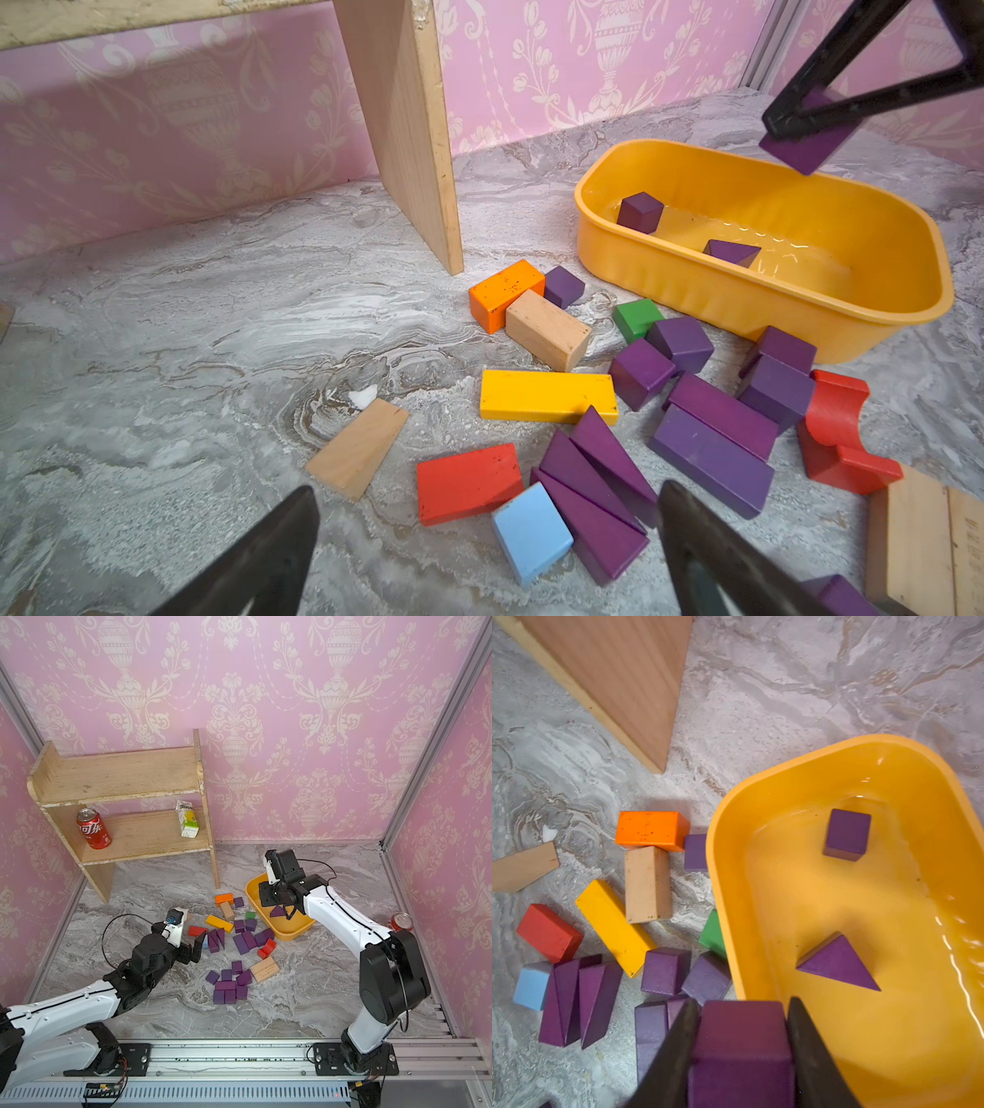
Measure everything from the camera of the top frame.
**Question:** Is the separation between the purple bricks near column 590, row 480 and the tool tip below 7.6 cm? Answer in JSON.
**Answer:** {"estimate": false}

